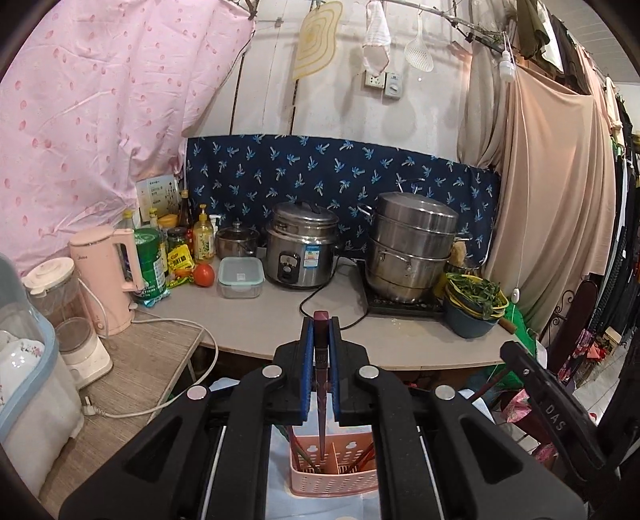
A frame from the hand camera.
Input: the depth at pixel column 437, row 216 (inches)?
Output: Roughly 24.7 in.
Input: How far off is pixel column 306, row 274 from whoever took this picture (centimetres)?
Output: Its depth is about 80.3 cm.
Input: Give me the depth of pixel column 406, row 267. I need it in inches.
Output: Depth: 27.1 in.
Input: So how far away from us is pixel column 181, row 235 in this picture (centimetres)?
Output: Roughly 79.3 cm.
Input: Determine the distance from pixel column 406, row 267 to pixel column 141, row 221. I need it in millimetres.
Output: Estimated: 975 mm.
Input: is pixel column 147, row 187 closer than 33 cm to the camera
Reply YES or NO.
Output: NO
